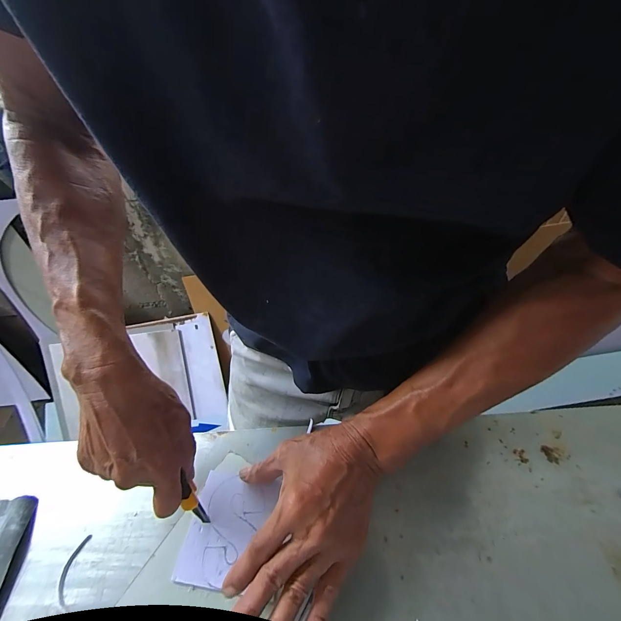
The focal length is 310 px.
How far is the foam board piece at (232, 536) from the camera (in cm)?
29.5
